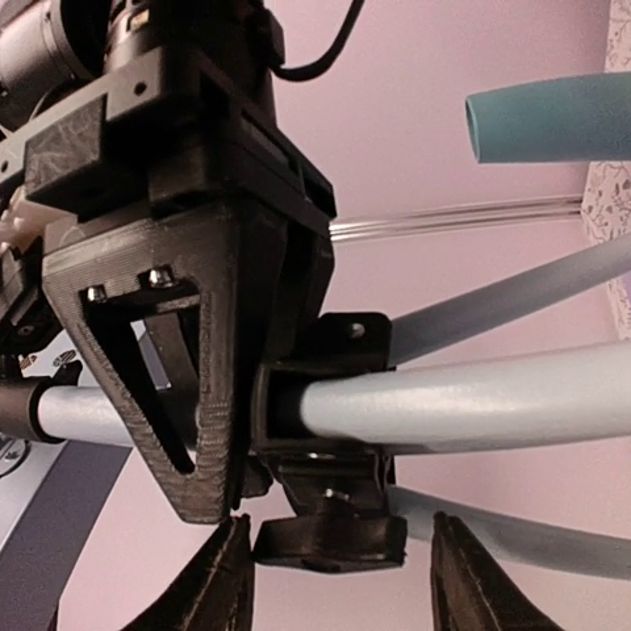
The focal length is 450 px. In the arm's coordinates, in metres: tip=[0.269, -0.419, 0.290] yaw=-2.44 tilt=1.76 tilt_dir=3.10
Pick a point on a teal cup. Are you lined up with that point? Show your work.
Teal cup: pixel (615, 115)
Going straight down, the gripper lands at: (343, 536)
Offset right in the image ≈ 0.236 m
Offset up in the image ≈ -0.297 m, ignoring height (the point only appears above the landing spot because of the viewpoint)
Image right, in the arm's axes = (cos(yaw), sin(yaw)) = (cos(-2.44), sin(-2.44)) = (-0.764, -0.645)
Image up, in the arm's axes = (-sin(yaw), cos(yaw)) = (0.645, -0.764)
Move = offset right × image right + offset up × image up = 0.236 × (-0.764, -0.645) + (-0.297) × (0.645, -0.764) = (-0.372, 0.075) m
New position = tip + move = (0.269, -0.419) + (-0.372, 0.075) = (-0.103, -0.344) m
Distance to move = √((-0.372)² + 0.075²) = 0.379 m
Lined up (within 0.02 m)? 0.379 ≥ 0.02, so no
